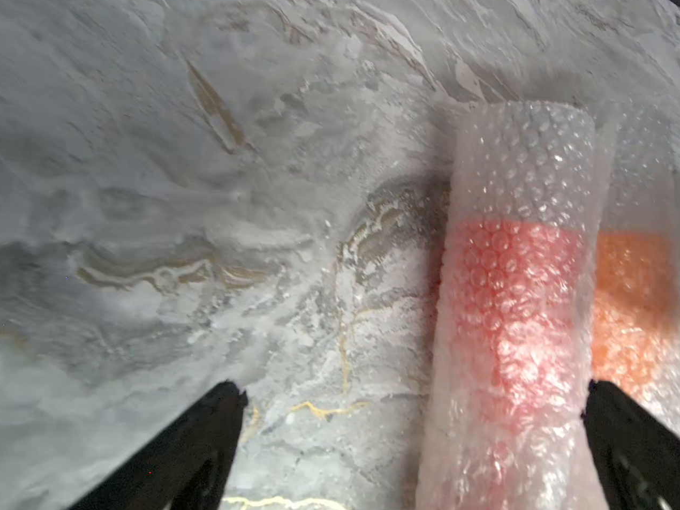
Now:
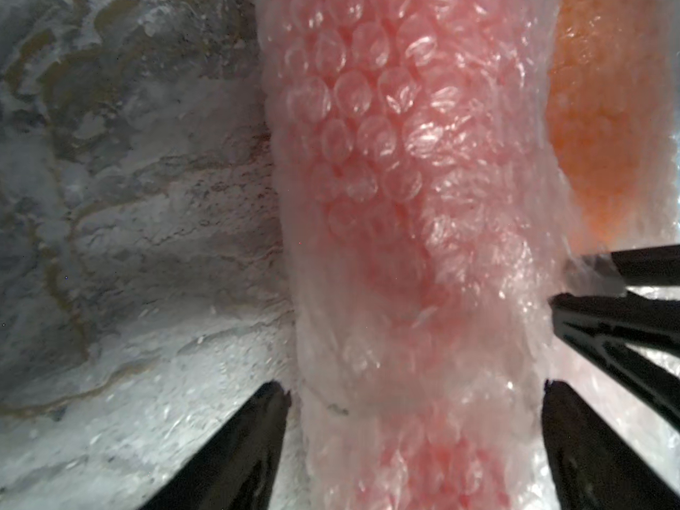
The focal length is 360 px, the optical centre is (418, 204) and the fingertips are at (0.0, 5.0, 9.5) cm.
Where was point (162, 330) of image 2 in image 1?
[376, 384]
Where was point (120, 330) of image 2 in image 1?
[360, 378]
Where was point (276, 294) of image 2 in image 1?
[428, 378]
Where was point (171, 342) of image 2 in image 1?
[378, 392]
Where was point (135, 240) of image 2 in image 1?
[375, 329]
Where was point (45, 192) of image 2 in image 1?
[348, 298]
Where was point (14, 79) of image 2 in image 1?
[349, 244]
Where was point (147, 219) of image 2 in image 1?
[382, 319]
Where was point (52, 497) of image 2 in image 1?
[317, 466]
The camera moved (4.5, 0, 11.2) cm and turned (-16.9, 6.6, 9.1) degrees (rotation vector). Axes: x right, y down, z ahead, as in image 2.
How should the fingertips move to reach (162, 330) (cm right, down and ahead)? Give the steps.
In image 1: (376, 384)
Lens distortion: small
With the camera's turn undone = (376, 384) rotated by (16.9, -6.6, -9.1) degrees = (358, 274)
Shift in x = 358 - 162 = 196 px
Pixels from centre = 358 - 418 = -60 px
Depth = (focal length · move right - pixels from centre · move ahead) / shift = (360 · 4.5 - (-60) · 11.2) / 196 = (1620 - (-672)) / 196 = 2292 / 196 = 11.7 cm
Right of the camera ≈ -8.3 cm
Down from the camera ≈ 3.9 cm
From the fingertips = (right, down, depth) - fingertips = (-8.3, 3.9, 11.7) - (0.0, 5.0, 9.5) = (-8.3, -1.1, 2.2) cm
Would closing now pinch that exact spot? no
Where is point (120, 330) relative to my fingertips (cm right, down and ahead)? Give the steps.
In image 1: (360, 378)
Lens distortion: small
With the camera's turn undone = (360, 378) rotated by (16.9, -6.6, -9.1) degrees = (342, 272)
Shift in x = 342 - 120 = 222 px
Pixels from centre = 342 - 418 = -76 px
Depth = (focal length · move right - pixels from centre · move ahead) / shift = (360 · 4.5 - (-76) · 11.2) / 222 = (1620 - (-851.2)) / 222 = 2471.2 / 222 = 11.1 cm
Right of the camera ≈ -9.2 cm
Down from the camera ≈ 3.7 cm
From the fingertips = (right, down, depth) - fingertips = (-9.2, 3.7, 11.1) - (0.0, 5.0, 9.5) = (-9.2, -1.3, 1.6) cm
Would closing now pinch that exact spot? no
